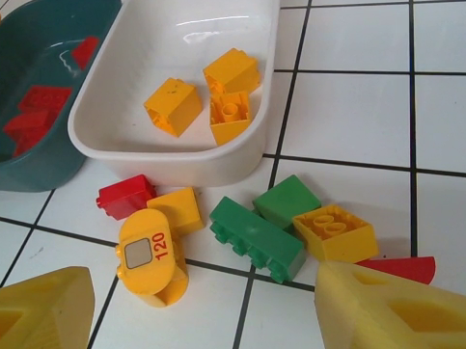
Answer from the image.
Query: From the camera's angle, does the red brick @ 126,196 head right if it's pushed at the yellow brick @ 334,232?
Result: yes
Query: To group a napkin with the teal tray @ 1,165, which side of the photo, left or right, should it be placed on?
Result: left
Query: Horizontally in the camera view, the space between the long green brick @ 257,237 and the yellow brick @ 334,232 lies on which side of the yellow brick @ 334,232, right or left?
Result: left
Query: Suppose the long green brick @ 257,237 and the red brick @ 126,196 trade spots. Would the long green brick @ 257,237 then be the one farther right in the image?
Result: no
